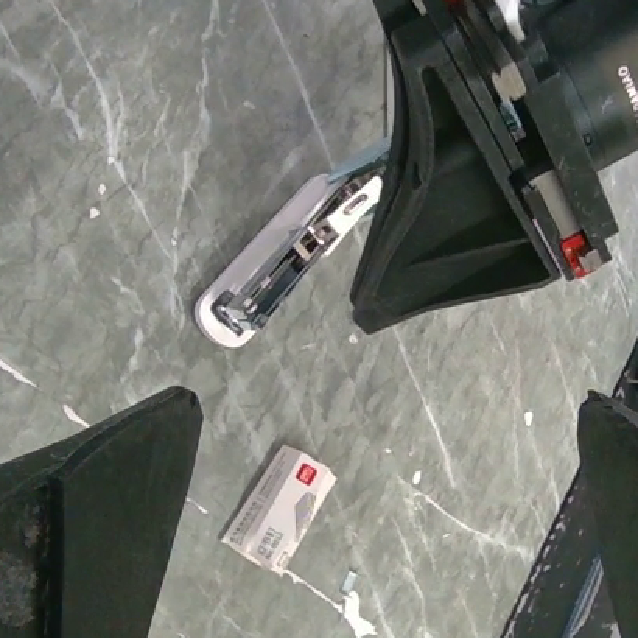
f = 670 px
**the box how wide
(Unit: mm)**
32 millimetres

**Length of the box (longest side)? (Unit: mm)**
54 millimetres

